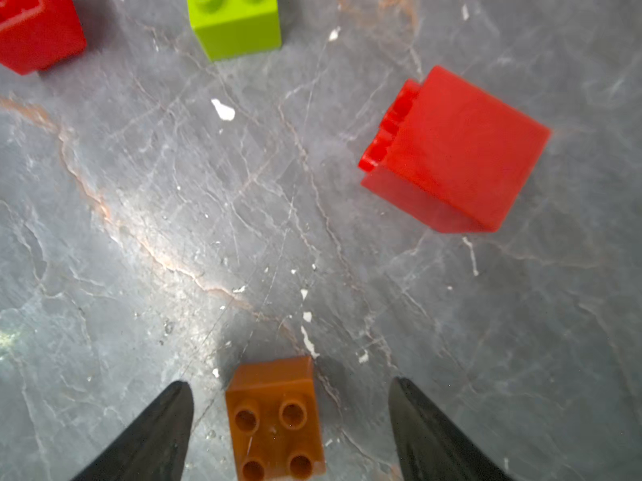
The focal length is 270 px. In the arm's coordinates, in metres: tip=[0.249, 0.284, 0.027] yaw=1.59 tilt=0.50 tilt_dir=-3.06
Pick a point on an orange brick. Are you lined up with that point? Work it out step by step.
Orange brick: pixel (269, 395)
Where the gripper would land: (291, 392)
Error right in the picture ≈ -0.007 m
Error up in the picture ≈ 0.000 m
Picture right, in the arm's axes = (cos(yaw), sin(yaw)) = (cos(1.59), sin(1.59)) = (-0.019, 1.000)
Picture up, in the arm's axes = (-sin(yaw), cos(yaw)) = (-1.000, -0.019)
Move = error right * picture right + error up * picture up = -0.007 * (-0.019, 1.000) + 0.000 * (-1.000, -0.019) = (0.000, -0.007) m
New position = tip + move = (0.249, 0.284) + (0.000, -0.007) = (0.249, 0.277) m
Length of the move = sqrt(0.000^2 + (-0.007)^2) = 0.007 m
Lined up (within 0.02 m)? 0.007 < 0.02, so yes
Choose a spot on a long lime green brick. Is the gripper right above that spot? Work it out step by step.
Long lime green brick: pixel (234, 27)
Where the gripper would land: (291, 392)
Error right in the picture ≈ -0.022 m
Error up in the picture ≈ 0.122 m
Picture right, in the arm's axes = (cos(yaw), sin(yaw)) = (cos(1.59), sin(1.59)) = (-0.019, 1.000)
Picture up, in the arm's axes = (-sin(yaw), cos(yaw)) = (-1.000, -0.019)
Move = error right * picture right + error up * picture up = -0.022 * (-0.019, 1.000) + 0.122 * (-1.000, -0.019) = (-0.122, -0.024) m
New position = tip + move = (0.249, 0.284) + (-0.122, -0.024) = (0.127, 0.260) m
Length of the move = sqrt((-0.122)^2 + (-0.024)^2) = 0.124 m
Lined up (within 0.02 m)? 0.124 >= 0.02, so no
